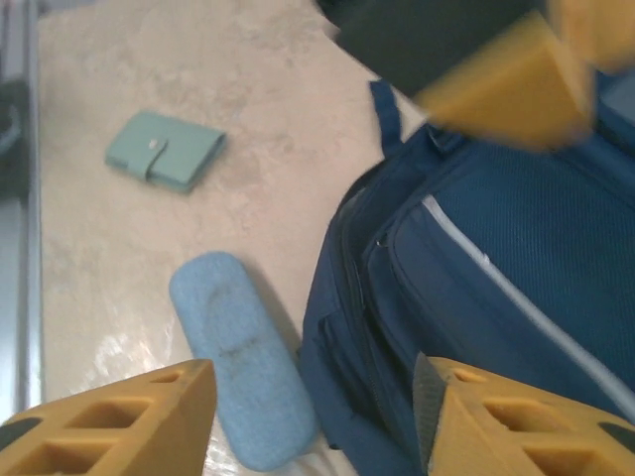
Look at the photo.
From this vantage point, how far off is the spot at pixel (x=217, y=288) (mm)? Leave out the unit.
288
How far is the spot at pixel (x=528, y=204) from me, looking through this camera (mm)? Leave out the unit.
270
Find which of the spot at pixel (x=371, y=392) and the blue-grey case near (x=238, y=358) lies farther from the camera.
blue-grey case near (x=238, y=358)
